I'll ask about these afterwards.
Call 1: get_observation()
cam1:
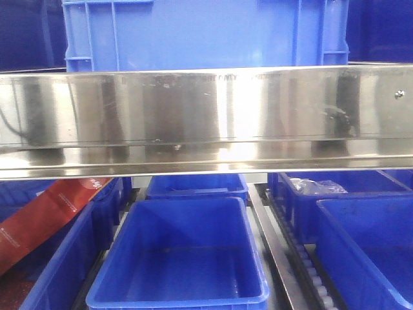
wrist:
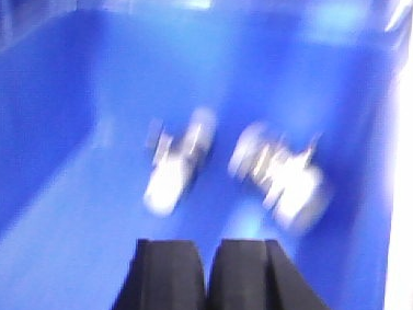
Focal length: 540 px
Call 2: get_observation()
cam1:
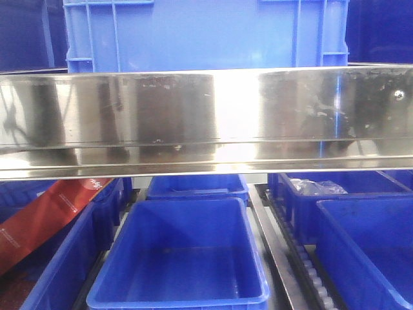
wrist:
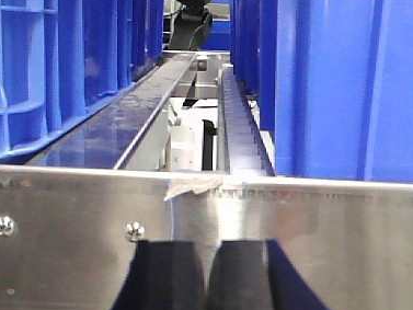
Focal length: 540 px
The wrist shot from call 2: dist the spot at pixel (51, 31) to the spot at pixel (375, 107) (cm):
20.1
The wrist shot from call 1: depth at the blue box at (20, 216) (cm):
48.1
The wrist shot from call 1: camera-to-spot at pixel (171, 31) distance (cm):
51.5
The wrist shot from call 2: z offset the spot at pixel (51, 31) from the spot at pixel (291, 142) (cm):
6.6
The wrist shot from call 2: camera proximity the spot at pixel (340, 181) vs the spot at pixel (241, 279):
spot at pixel (241, 279)
